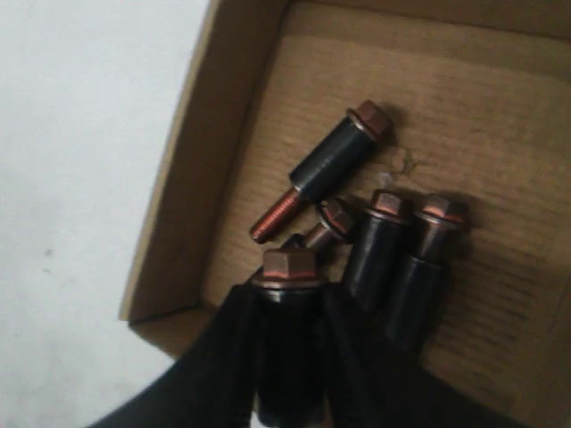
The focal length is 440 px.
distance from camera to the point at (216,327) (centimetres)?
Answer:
9
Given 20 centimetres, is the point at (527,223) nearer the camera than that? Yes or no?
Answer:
Yes
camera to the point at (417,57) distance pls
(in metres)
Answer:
0.17
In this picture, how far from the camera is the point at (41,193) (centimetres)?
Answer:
26
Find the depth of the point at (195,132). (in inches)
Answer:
7
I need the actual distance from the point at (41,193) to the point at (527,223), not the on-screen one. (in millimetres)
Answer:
248
